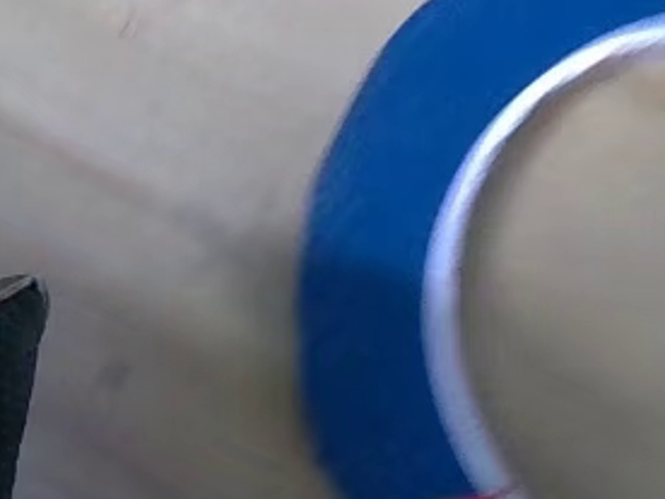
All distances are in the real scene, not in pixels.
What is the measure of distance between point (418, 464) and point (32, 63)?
0.255 feet

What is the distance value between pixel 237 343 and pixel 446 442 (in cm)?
3.1

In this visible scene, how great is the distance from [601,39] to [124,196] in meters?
0.070

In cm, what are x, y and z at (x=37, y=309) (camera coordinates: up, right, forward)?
(-0.6, -3.1, 10.0)

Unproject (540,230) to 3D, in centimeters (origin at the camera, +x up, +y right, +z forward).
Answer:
(0.3, 2.8, 13.3)

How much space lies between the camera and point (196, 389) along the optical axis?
129 mm

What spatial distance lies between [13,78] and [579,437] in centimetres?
9.3

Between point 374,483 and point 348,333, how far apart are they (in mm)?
20

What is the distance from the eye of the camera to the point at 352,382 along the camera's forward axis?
12.9 cm

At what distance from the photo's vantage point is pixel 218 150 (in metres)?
0.134

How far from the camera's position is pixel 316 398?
130mm

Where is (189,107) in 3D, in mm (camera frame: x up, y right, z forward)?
(20, -20, 134)

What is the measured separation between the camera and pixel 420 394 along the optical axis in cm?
12.9

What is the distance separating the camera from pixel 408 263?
130 millimetres

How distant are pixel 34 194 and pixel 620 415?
86mm

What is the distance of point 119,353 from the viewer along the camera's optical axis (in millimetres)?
130

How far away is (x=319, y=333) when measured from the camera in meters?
0.130

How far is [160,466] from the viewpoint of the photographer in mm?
128
